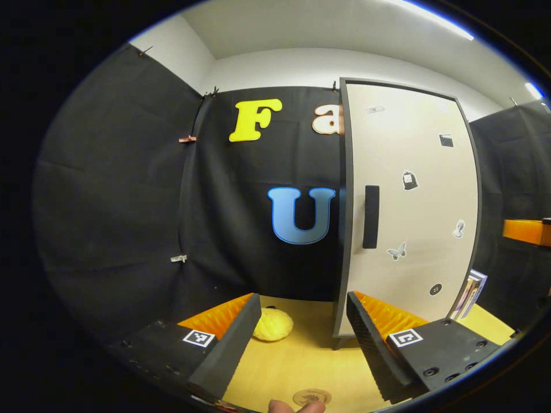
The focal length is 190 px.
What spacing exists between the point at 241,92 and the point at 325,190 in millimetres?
928

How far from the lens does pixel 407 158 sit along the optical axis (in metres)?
0.34

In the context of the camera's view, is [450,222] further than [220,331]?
Yes

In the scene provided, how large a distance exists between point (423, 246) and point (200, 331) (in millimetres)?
469

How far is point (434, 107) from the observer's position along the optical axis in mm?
292

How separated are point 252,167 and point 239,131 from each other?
28.0cm

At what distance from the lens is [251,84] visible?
101.5cm

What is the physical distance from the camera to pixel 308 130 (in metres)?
0.94

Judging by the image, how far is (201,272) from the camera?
3.228ft

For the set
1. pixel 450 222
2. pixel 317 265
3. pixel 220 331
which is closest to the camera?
pixel 220 331

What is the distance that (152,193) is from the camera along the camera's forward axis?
2.445 ft

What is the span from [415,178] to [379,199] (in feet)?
0.41

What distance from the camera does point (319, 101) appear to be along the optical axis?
936 millimetres

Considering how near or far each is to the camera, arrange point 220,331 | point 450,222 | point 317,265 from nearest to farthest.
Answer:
point 220,331 < point 450,222 < point 317,265

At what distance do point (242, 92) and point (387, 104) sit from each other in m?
1.02

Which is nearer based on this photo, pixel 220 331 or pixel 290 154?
pixel 220 331

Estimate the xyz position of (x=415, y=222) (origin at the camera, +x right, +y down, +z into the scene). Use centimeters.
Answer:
(31.9, 4.2, 33.3)

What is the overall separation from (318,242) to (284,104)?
0.94 meters

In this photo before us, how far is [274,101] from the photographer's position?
97.3cm

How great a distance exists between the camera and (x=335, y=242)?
89.8 centimetres

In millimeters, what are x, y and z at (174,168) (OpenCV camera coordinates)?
(-561, -234, 882)

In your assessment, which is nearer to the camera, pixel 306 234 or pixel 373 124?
pixel 373 124

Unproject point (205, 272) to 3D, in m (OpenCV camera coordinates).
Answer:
(-0.431, 0.438, 0.987)
